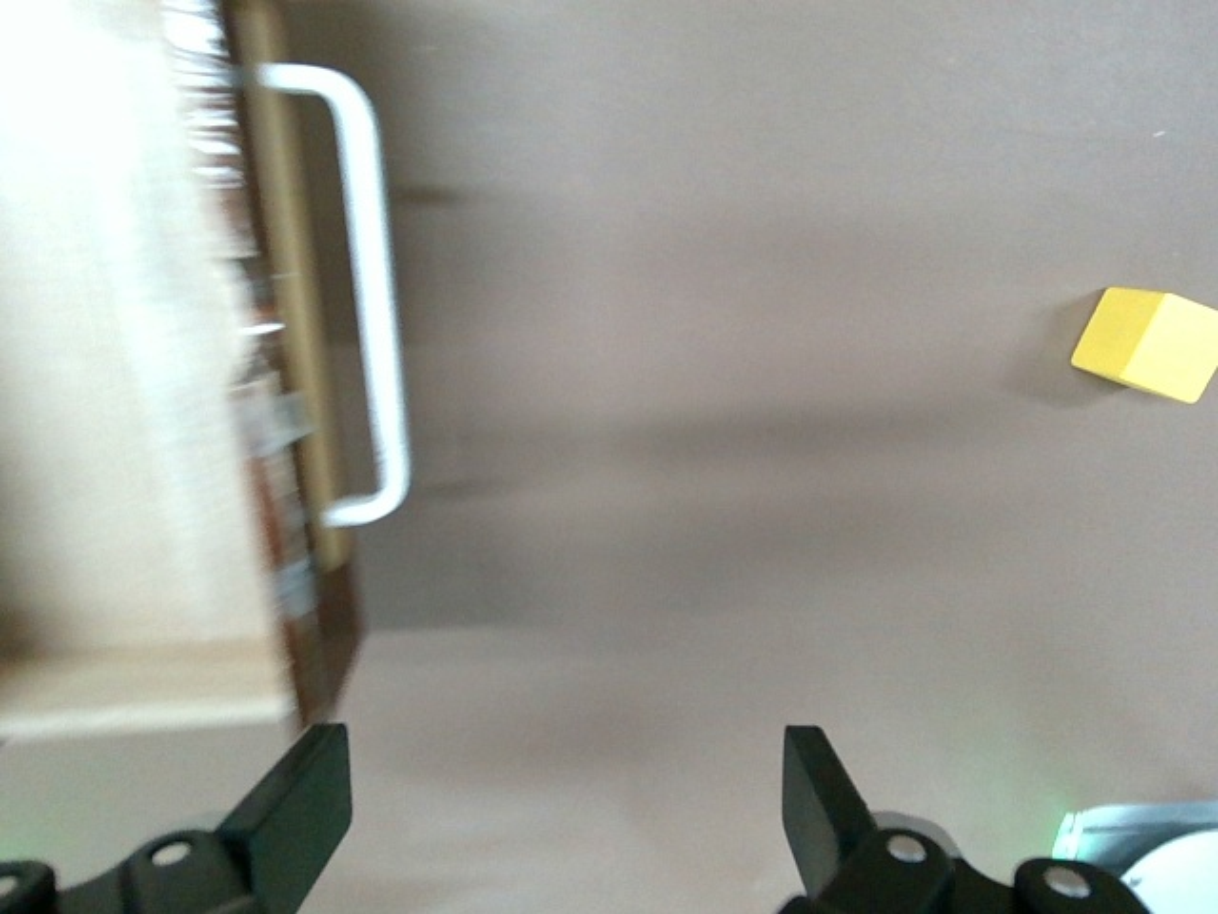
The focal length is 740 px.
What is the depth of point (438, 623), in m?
0.483
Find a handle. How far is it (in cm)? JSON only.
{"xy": [362, 170], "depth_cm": 26.8}
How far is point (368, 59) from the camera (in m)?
0.380
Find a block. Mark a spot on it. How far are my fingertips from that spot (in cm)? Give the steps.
Where the fingertips would meet: pixel (568, 744), depth ≈ 16.4 cm
Block: pixel (1148, 341), depth ≈ 39.3 cm
Forward = object depth − fingertip depth = 39.3 − 16.4 = 22.9 cm
Right of the fingertips ≈ 29.7 cm
Down from the fingertips ≈ -12.9 cm
Total distance = √(forward² + right² + down²) = √(22.9² + 29.7² + (-12.9)²) = 39.7 cm
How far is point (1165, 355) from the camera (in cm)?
39.5
